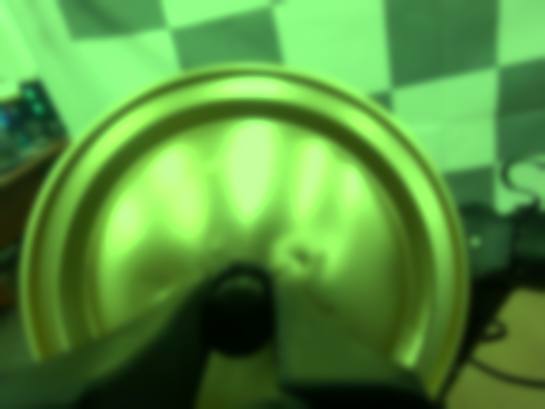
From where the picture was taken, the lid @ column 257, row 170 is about 145 millimeters away.
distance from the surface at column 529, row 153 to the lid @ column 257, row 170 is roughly 584 millimeters
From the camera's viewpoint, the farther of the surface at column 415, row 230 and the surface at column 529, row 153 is the surface at column 529, row 153.
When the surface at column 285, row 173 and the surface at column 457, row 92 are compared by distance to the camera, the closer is the surface at column 285, row 173.
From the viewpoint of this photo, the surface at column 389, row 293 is 148 millimeters away.
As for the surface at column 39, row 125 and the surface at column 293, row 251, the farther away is the surface at column 39, row 125.
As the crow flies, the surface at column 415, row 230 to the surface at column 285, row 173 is 63 millimeters.
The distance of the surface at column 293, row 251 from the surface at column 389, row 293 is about 48 millimeters.
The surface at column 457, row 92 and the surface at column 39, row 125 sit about 3730 millimeters from each other.
